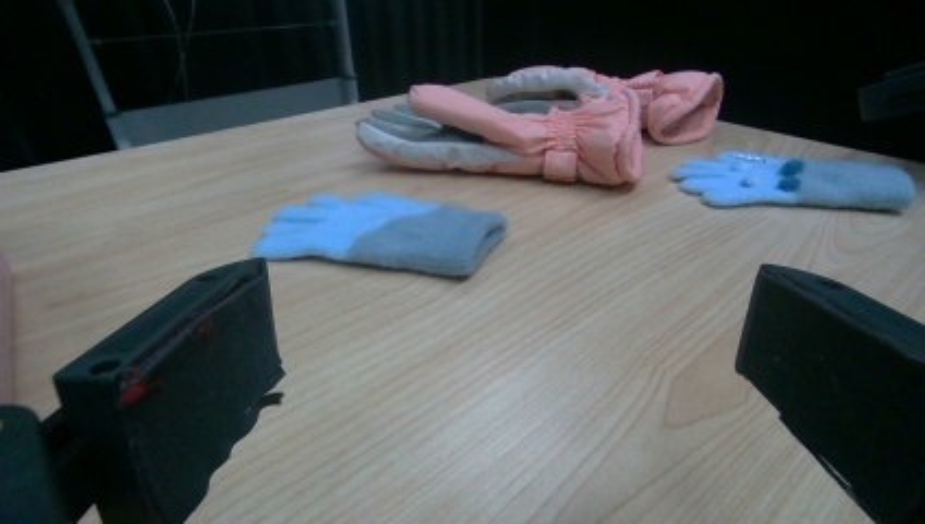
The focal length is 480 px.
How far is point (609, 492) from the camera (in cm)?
14.0
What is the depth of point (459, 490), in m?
0.141
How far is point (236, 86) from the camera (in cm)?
152.3
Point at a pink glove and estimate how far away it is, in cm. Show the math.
Position in the image: (454, 134)
Endpoints: (356, 131), (640, 138)
Apparent size = sqrt((640 - 356)**2 + (138 - 131)**2) = 284 px
Real size ~ 19.7 cm
Depth = focal length * real size / apparent size = 480 * 19.7 / 284 = 33.3 cm
